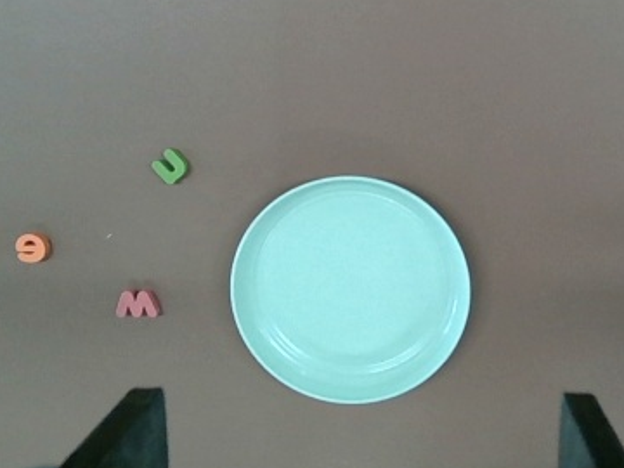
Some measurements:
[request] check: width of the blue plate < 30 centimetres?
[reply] Yes.
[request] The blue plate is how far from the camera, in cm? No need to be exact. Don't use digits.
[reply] Fifty-seven centimetres.
